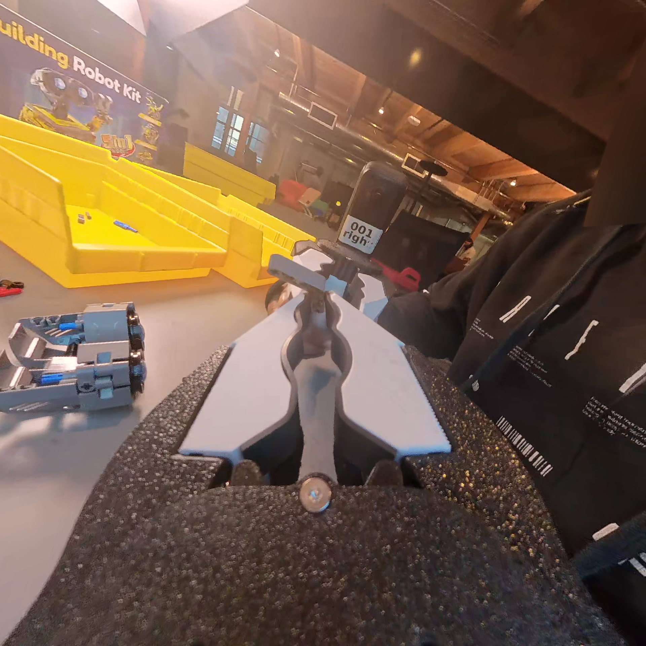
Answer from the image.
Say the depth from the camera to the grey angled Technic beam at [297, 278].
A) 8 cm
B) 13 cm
B
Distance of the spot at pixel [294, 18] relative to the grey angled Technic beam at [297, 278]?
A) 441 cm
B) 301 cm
A
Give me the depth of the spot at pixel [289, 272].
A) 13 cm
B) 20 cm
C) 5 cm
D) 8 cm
A
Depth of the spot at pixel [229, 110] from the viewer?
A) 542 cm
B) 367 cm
B
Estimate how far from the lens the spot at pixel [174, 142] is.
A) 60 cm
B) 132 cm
A
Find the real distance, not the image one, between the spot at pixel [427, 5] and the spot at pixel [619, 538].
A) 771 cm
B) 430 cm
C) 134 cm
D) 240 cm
B
